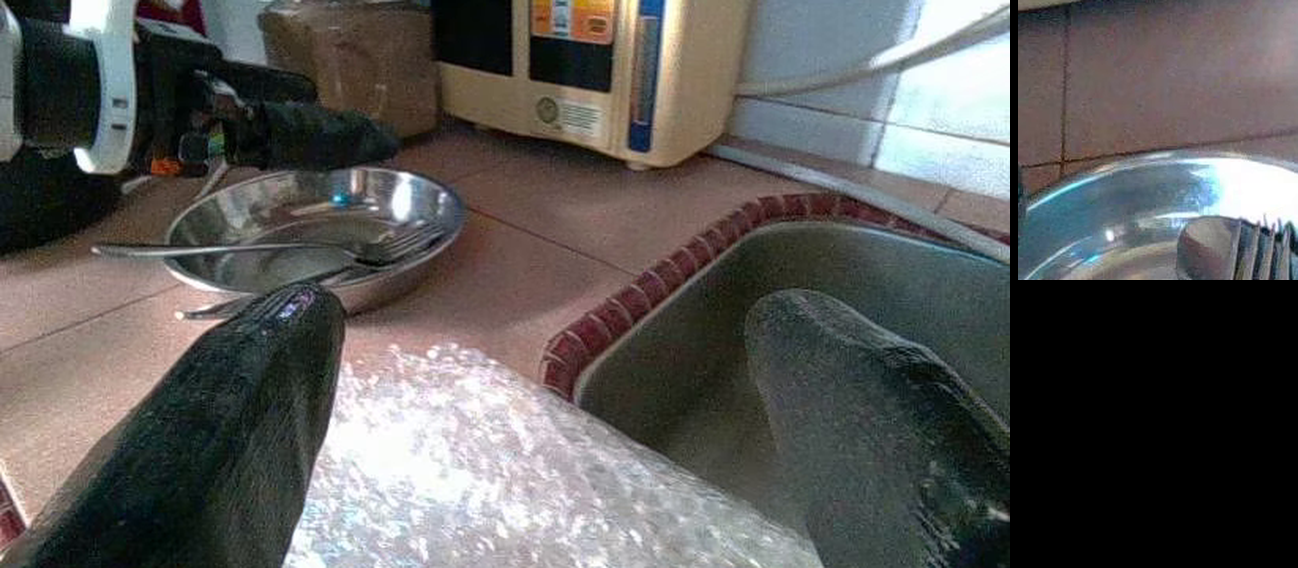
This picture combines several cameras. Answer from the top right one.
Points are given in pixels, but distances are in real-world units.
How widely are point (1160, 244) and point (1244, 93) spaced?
99 mm

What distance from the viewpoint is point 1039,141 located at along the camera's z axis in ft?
0.78

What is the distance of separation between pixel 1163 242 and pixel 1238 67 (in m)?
0.12

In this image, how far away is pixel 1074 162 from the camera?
0.23 m

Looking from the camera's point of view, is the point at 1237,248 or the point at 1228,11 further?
the point at 1228,11

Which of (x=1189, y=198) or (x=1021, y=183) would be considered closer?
(x=1021, y=183)

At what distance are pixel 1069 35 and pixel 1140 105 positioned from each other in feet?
0.23

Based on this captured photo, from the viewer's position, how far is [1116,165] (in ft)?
0.59

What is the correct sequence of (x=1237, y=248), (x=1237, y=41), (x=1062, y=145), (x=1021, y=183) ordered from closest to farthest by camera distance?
(x=1021, y=183)
(x=1237, y=248)
(x=1062, y=145)
(x=1237, y=41)

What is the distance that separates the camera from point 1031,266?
0.562 feet

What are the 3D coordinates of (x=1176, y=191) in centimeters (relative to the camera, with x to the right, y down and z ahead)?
(0.6, 1.8, 18.2)

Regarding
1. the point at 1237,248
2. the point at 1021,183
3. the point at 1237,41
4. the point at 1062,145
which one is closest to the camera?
the point at 1021,183

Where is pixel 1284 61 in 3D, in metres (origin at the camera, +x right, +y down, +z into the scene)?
(0.063, -0.039, 0.266)

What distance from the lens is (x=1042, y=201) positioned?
172 mm

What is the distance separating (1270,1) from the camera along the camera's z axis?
0.993 ft

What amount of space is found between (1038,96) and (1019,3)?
53 mm

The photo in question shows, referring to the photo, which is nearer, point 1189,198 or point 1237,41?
point 1189,198

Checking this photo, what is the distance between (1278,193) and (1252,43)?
12.3 centimetres

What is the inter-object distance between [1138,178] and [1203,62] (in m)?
0.11

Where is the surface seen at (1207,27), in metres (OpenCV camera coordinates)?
(0.026, -0.061, 0.289)

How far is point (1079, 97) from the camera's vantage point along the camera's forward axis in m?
0.26

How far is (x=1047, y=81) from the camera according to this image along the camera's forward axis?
0.26m

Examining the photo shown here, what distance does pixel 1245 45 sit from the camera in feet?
0.91
